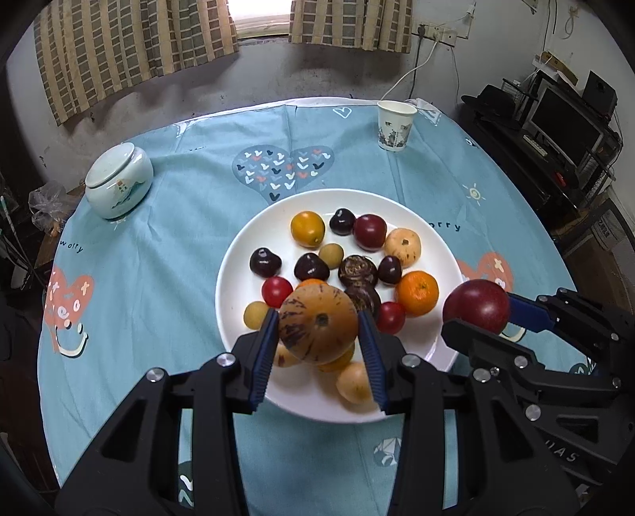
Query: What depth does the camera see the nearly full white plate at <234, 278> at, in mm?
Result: 235
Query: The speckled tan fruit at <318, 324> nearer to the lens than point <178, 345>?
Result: Yes
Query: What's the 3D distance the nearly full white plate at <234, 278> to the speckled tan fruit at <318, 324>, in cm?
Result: 15.2
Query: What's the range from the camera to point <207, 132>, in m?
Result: 0.428
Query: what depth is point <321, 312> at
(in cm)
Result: 11.1
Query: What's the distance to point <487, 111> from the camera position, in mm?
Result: 782
